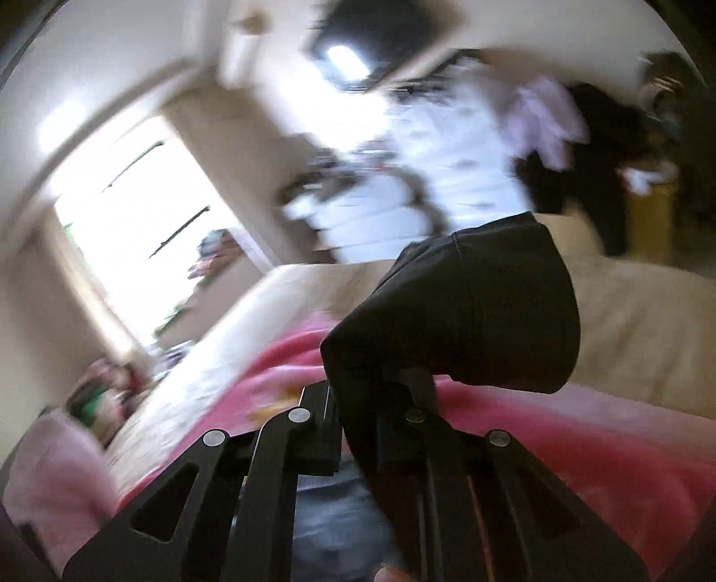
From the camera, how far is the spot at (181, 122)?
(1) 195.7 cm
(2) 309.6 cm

1

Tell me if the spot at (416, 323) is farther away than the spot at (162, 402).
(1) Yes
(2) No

2

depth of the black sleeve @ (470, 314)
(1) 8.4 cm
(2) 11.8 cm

1

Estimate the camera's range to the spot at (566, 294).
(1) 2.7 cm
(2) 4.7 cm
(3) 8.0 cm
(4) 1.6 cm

3

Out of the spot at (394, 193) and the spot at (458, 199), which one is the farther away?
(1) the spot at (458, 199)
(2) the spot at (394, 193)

2

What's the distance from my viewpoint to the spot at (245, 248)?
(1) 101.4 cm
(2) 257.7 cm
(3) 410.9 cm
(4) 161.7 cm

2

